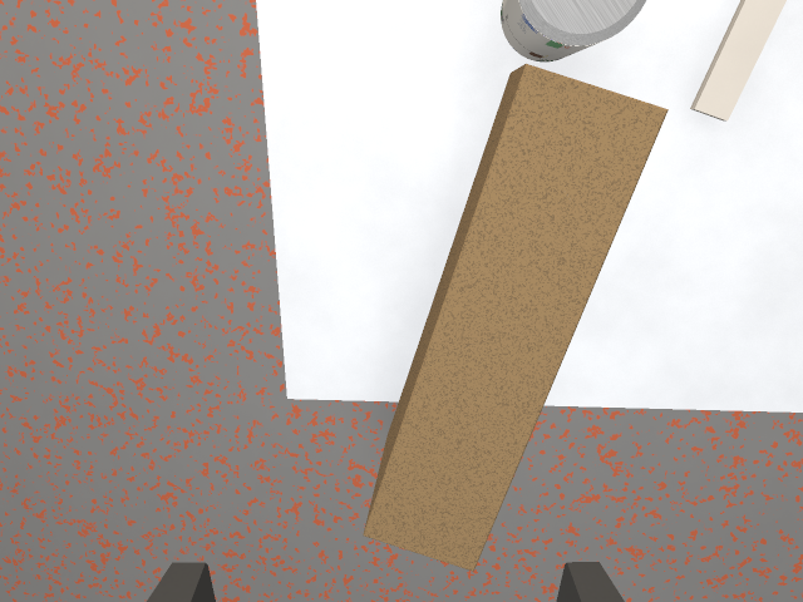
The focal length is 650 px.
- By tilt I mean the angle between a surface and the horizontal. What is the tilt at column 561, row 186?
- 0 degrees
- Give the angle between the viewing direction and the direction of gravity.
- 18 degrees
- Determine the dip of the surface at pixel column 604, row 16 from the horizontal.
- 0 degrees
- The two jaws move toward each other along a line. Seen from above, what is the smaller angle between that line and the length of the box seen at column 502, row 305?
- 74 degrees
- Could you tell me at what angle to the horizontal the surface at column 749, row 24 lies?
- 0 degrees
